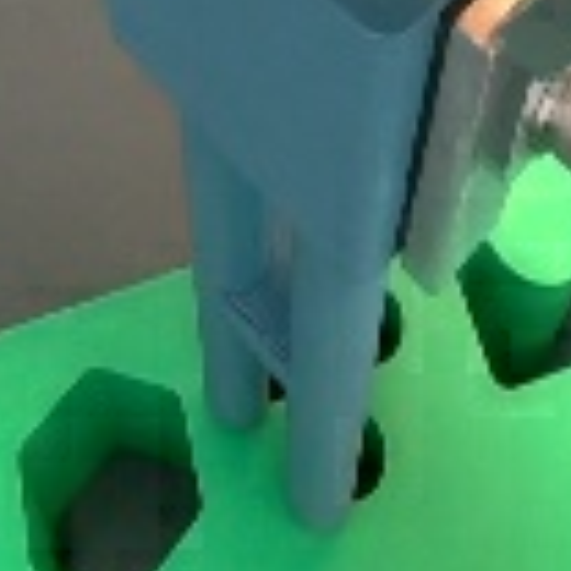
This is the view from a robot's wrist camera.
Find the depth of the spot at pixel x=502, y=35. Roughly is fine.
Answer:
around 11 cm
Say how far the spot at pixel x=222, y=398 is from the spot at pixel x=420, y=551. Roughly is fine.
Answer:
around 6 cm
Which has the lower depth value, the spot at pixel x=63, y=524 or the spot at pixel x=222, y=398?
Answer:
the spot at pixel x=222, y=398
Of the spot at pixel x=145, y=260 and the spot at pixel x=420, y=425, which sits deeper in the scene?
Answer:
the spot at pixel x=145, y=260
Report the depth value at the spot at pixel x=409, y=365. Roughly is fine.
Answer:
around 25 cm
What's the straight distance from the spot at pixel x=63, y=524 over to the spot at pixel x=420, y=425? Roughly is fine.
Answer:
around 12 cm
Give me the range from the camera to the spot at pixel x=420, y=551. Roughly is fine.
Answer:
around 23 cm
